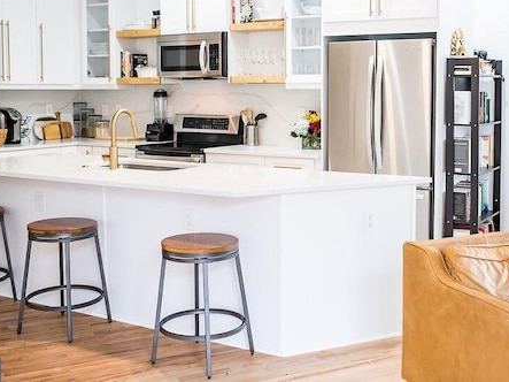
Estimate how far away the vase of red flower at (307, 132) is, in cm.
592.2
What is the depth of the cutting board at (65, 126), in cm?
725.8
